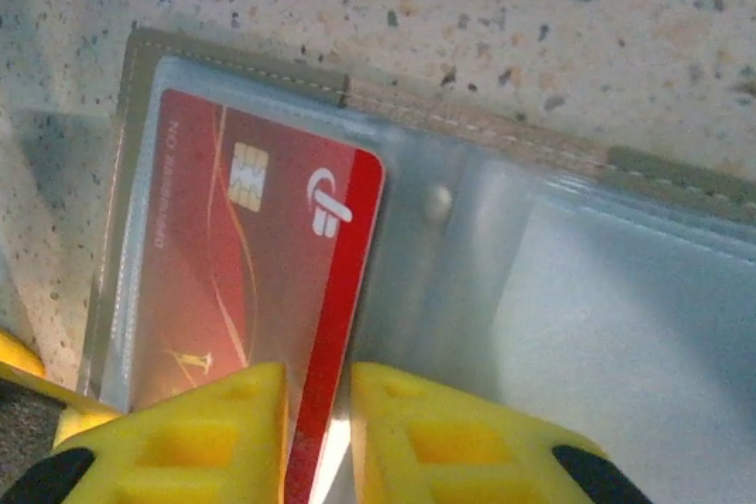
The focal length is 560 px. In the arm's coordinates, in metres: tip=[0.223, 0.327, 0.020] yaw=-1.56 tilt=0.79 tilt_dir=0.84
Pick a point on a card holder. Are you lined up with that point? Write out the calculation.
Card holder: pixel (591, 280)
Going straight down, the gripper lands at: (344, 379)
Offset right in the image: about 0.041 m
Offset up in the image: about 0.021 m
Image right, in the arm's axes = (cos(yaw), sin(yaw)) = (cos(-1.56), sin(-1.56)) = (0.011, -1.000)
Image up, in the arm's axes = (-sin(yaw), cos(yaw)) = (1.000, 0.011)
Move = offset right * image right + offset up * image up = 0.041 * (0.011, -1.000) + 0.021 * (1.000, 0.011) = (0.021, -0.041) m
Target = tip + move = (0.223, 0.327) + (0.021, -0.041) = (0.244, 0.286) m
Length of the move = sqrt(0.021^2 + (-0.041)^2) = 0.046 m
Lined up (within 0.02 m)? 0.046 >= 0.02, so no
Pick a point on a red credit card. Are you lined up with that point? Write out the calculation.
Red credit card: pixel (245, 252)
Going straight down, the gripper lands at: (344, 379)
Offset right in the image: about -0.025 m
Offset up in the image: about 0.022 m
Image right, in the arm's axes = (cos(yaw), sin(yaw)) = (cos(-1.56), sin(-1.56)) = (0.011, -1.000)
Image up, in the arm's axes = (-sin(yaw), cos(yaw)) = (1.000, 0.011)
Move = offset right * image right + offset up * image up = -0.025 * (0.011, -1.000) + 0.022 * (1.000, 0.011) = (0.022, 0.025) m
Target = tip + move = (0.223, 0.327) + (0.022, 0.025) = (0.245, 0.352) m
Length of the move = sqrt(0.022^2 + 0.025^2) = 0.033 m
Lined up (within 0.02 m)? 0.033 >= 0.02, so no
